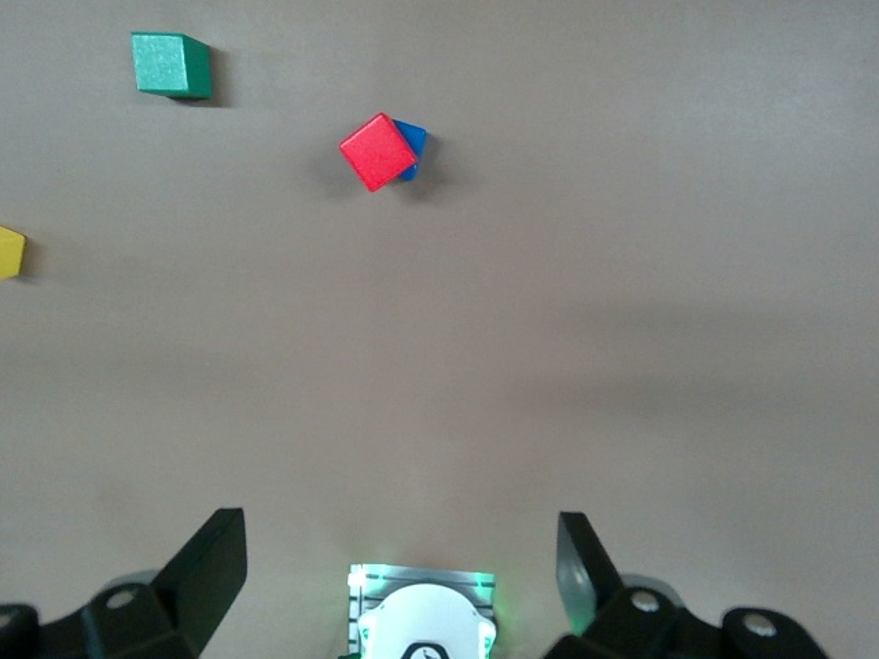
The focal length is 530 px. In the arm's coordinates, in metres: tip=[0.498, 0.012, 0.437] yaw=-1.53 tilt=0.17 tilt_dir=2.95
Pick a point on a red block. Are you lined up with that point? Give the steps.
Red block: at (379, 154)
Where the gripper would land: (444, 274)
Gap right in the image ≈ -0.052 m
Gap up in the image ≈ 0.123 m
Image right, in the arm's axes = (cos(yaw), sin(yaw)) = (cos(-1.53), sin(-1.53)) = (0.041, -0.999)
Image up, in the arm's axes = (-sin(yaw), cos(yaw)) = (0.999, 0.041)
Move = gap right × image right + gap up × image up = -0.052 × (0.041, -0.999) + 0.123 × (0.999, 0.041) = (0.121, 0.057) m
Target = tip + move = (0.498, 0.012) + (0.121, 0.057) = (0.619, 0.069) m
Distance to move = √(0.121² + 0.057²) = 0.134 m
Lined up (within 0.02 m)? 0.134 ≥ 0.02, so no
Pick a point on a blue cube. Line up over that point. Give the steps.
Blue cube: at (414, 133)
Where the gripper would land: (444, 274)
Gap right in the image ≈ -0.025 m
Gap up in the image ≈ 0.143 m
Image right, in the arm's axes = (cos(yaw), sin(yaw)) = (cos(-1.53), sin(-1.53)) = (0.041, -0.999)
Image up, in the arm's axes = (-sin(yaw), cos(yaw)) = (0.999, 0.041)
Move = gap right × image right + gap up × image up = -0.025 × (0.041, -0.999) + 0.143 × (0.999, 0.041) = (0.142, 0.031) m
Target = tip + move = (0.498, 0.012) + (0.142, 0.031) = (0.640, 0.043) m
Distance to move = √(0.142² + 0.031²) = 0.145 m
Lined up to begin with (within 0.02 m)? 0.145 ≥ 0.02, so no
